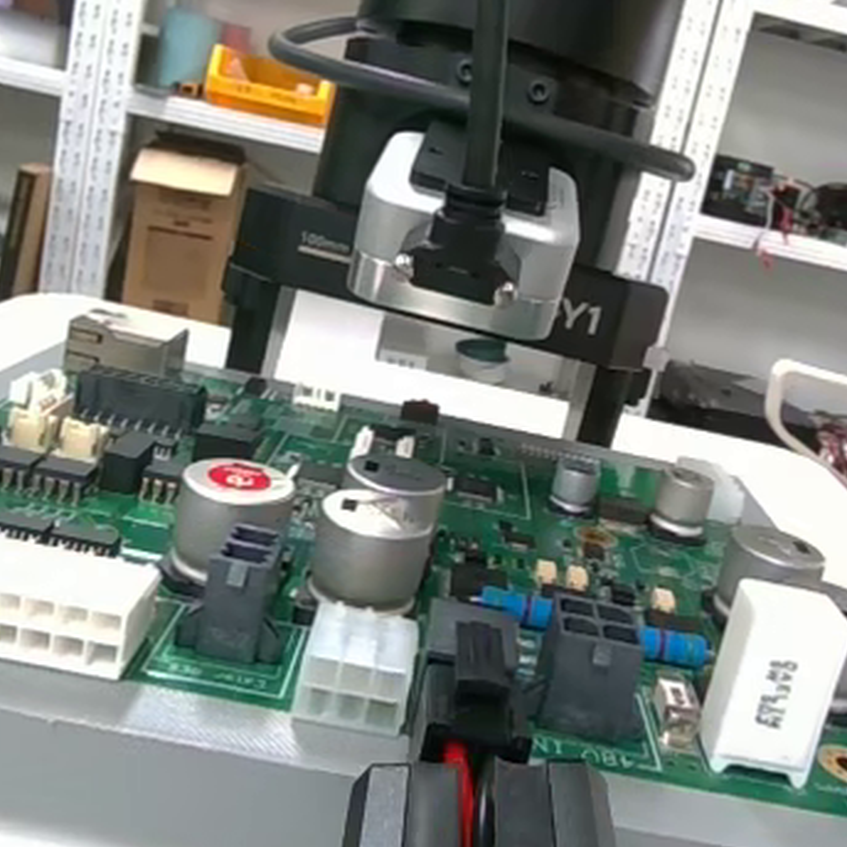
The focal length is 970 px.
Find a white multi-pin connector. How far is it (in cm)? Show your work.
Pixel: (33, 606)
Opposite edges: (20, 664), (42, 548)
Size in the image = √((42 - 20)² + (664 - 548)²) = 118 px
Real size ≈ 1.6 cm
Depth = focal length · real size / size in the image = 970 · 1.6 / 118 = 13.2 cm
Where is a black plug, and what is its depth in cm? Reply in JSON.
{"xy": [481, 695], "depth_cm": 12.1}
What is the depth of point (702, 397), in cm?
266.1
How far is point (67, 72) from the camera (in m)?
2.238
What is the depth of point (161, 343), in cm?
24.3
